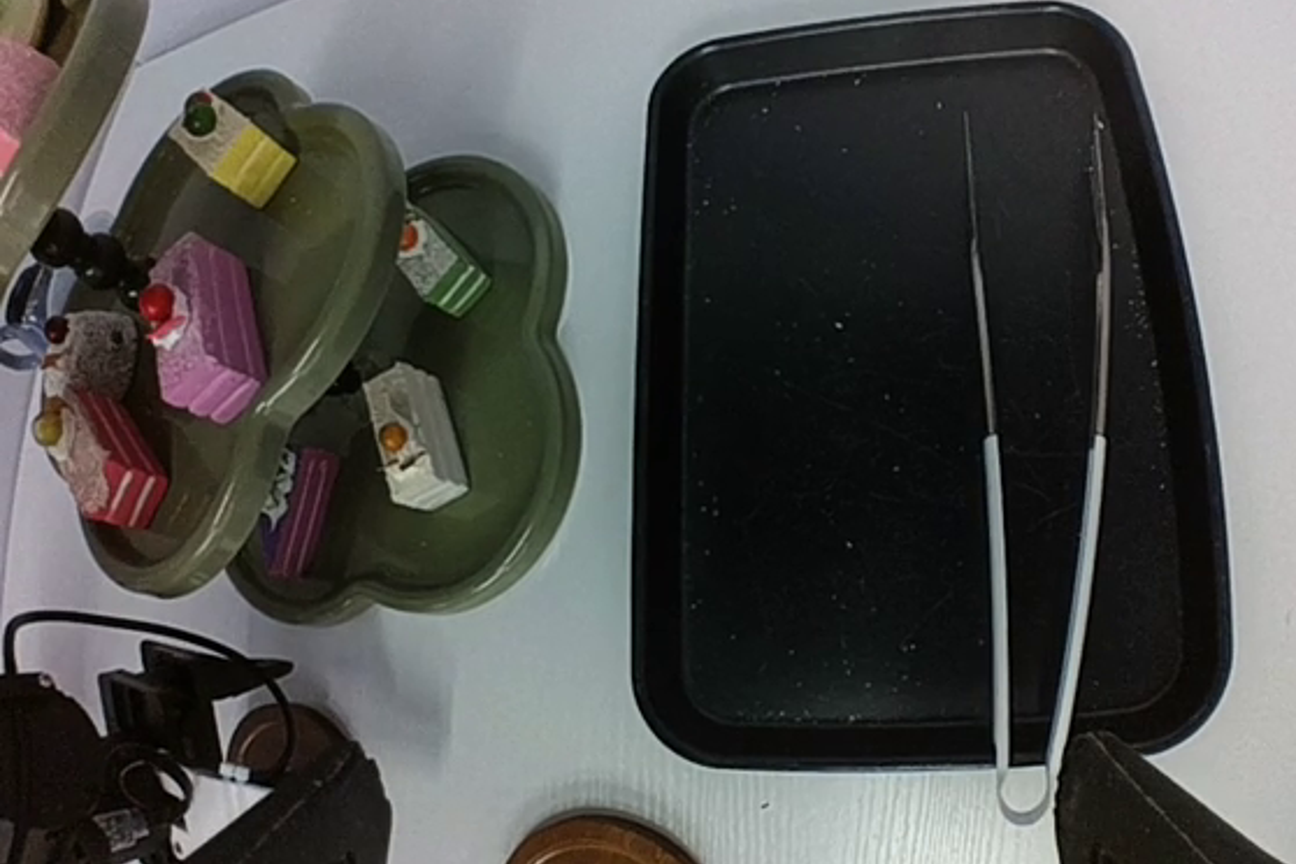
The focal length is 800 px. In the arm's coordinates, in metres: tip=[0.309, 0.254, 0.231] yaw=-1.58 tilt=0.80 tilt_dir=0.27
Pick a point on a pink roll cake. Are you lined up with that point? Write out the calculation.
Pink roll cake: pixel (198, 298)
Where the gripper would land if it went straight down: (880, 677)
Offset right in the image ≈ -0.212 m
Offset up in the image ≈ 0.130 m
Image right, in the arm's axes = (cos(yaw), sin(yaw)) = (cos(-1.58), sin(-1.58)) = (-0.009, -1.000)
Image up, in the arm's axes = (-sin(yaw), cos(yaw)) = (1.000, -0.009)
Move = offset right × image right + offset up × image up = -0.212 × (-0.009, -1.000) + 0.130 × (1.000, -0.009) = (0.132, 0.211) m
New position = tip + move = (0.309, 0.254) + (0.132, 0.211) = (0.441, 0.465) m
Length of the move = √(0.132² + 0.211²) = 0.249 m
Lined up (within 0.02 m)? 0.249 ≥ 0.02, so no
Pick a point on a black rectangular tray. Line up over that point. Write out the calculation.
Black rectangular tray: pixel (814, 588)
Where the gripper would land if it went straight down: (880, 677)
Offset right in the image ≈ -0.026 m
Offset up in the image ≈ 0.039 m
Image right, in the arm's axes = (cos(yaw), sin(yaw)) = (cos(-1.58), sin(-1.58)) = (-0.009, -1.000)
Image up, in the arm's axes = (-sin(yaw), cos(yaw)) = (1.000, -0.009)
Move = offset right × image right + offset up × image up = -0.026 × (-0.009, -1.000) + 0.039 × (1.000, -0.009) = (0.039, 0.026) m
New position = tip + move = (0.309, 0.254) + (0.039, 0.026) = (0.348, 0.280) m
Length of the move = √(0.039² + 0.026²) = 0.047 m
Lined up before moving (within 0.02 m)? 0.047 ≥ 0.02, so no
